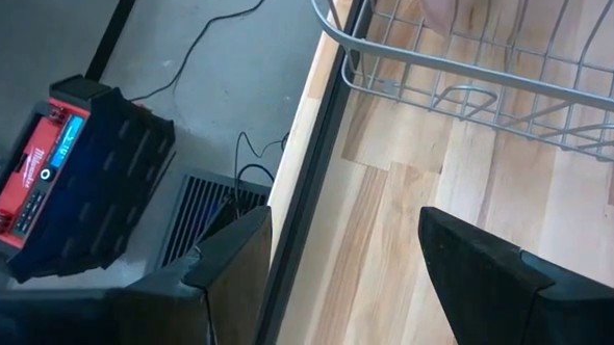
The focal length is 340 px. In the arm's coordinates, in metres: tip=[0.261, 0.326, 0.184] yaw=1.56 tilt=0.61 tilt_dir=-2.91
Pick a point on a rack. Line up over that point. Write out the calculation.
Rack: at (527, 23)
Spot straight below the gripper: (365, 233)
Gap right in the image ≈ 0.156 m
Gap up in the image ≈ 0.190 m
Image right, in the arm's axes = (cos(yaw), sin(yaw)) = (cos(1.56), sin(1.56)) = (0.011, 1.000)
Image up, in the arm's axes = (-sin(yaw), cos(yaw)) = (-1.000, 0.011)
Move = gap right * image right + gap up * image up = 0.156 * (0.011, 1.000) + 0.190 * (-1.000, 0.011) = (-0.188, 0.158) m
Target = tip + move = (0.261, 0.326) + (-0.188, 0.158) = (0.073, 0.484) m
Distance to move = sqrt((-0.188)^2 + 0.158^2) = 0.246 m
Lined up before moving (within 0.02 m)? 0.246 >= 0.02, so no
